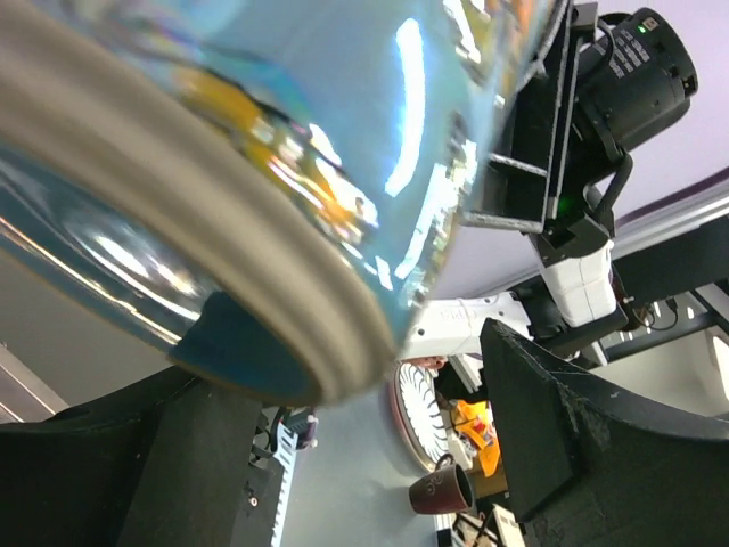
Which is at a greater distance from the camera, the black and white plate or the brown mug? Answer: The black and white plate.
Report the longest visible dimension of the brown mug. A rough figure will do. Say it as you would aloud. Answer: Four inches.
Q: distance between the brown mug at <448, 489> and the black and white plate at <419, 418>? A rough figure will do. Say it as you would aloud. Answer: Seven inches.
